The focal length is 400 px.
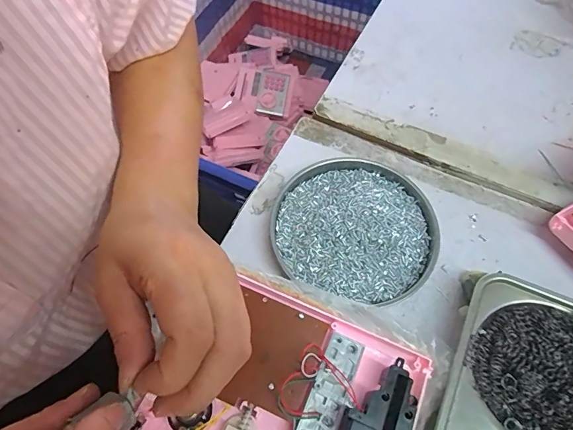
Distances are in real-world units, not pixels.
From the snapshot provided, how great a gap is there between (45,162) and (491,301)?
30.4 centimetres

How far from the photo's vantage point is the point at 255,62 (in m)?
1.278

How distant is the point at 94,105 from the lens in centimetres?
23.6

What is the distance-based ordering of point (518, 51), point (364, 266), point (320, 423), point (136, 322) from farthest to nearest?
point (518, 51) → point (364, 266) → point (320, 423) → point (136, 322)

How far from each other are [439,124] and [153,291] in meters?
0.334

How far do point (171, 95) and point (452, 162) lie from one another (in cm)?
26.2

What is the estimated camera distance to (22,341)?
24.6 cm

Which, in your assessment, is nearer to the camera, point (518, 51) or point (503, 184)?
point (503, 184)

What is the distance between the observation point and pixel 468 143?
0.390 meters

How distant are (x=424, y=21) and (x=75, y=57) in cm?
42.4

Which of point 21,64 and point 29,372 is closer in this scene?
point 21,64

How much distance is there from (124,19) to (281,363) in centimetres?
25.7

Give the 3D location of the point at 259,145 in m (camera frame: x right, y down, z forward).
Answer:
(-0.070, -0.175, 1.005)

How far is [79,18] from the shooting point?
0.216m

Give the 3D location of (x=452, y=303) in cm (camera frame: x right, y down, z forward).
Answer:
(13.6, 7.2, 32.4)

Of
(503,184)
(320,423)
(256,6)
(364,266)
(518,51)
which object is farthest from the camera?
(256,6)

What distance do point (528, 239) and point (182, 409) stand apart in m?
0.317

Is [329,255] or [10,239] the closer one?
[10,239]

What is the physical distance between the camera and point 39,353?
0.275 metres

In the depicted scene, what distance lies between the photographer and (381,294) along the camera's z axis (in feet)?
1.012

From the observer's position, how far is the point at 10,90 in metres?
0.203

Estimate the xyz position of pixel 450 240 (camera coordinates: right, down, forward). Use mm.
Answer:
(145, 22, 350)

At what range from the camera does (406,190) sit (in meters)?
0.354
